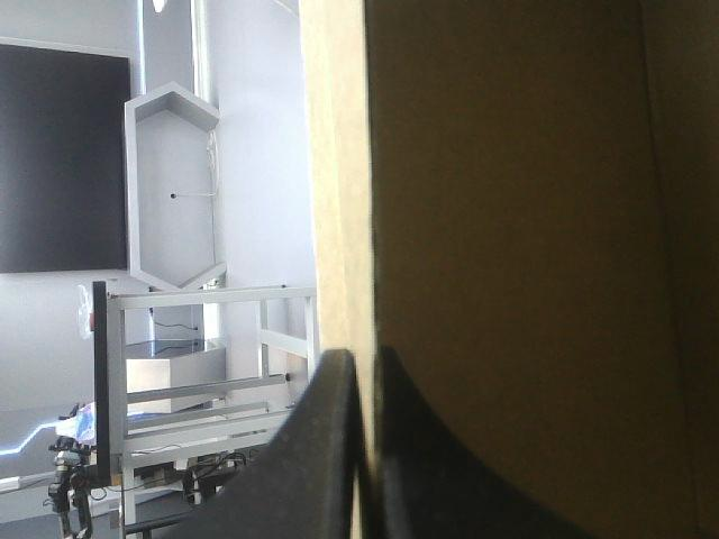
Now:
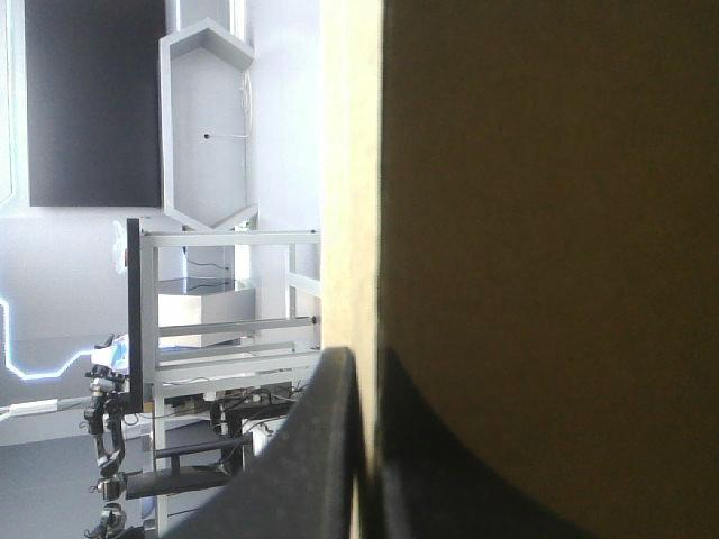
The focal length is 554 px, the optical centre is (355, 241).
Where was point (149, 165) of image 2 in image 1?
[115, 227]
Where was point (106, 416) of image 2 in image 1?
[71, 491]
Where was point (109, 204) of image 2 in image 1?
[73, 269]
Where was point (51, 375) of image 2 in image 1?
[11, 451]
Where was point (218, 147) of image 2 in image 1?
[185, 206]
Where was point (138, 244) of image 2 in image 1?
[104, 307]
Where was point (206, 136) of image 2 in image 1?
[172, 196]
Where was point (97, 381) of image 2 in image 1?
[61, 454]
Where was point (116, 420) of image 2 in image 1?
[82, 496]
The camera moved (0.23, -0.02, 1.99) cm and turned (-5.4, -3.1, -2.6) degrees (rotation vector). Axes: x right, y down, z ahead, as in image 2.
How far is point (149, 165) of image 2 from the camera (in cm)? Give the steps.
Match in image 1: (115, 227)
Lens distortion: small
Without the rotation = (115, 227) rotated by (5.4, 3.1, 2.6) degrees = (150, 165)
Disparity in x = 150 - 149 = 1 px, too small to triangulate
Estimated depth ≈ 462.5 cm
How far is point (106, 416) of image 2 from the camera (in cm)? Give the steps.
Match in image 1: (71, 491)
Lens distortion: small
Without the rotation = (71, 491) rotated by (5.4, 3.1, 2.6) degrees = (108, 414)
Disparity in x = 108 - 106 = 2 px, too small to triangulate
Estimated depth ≈ 235.2 cm
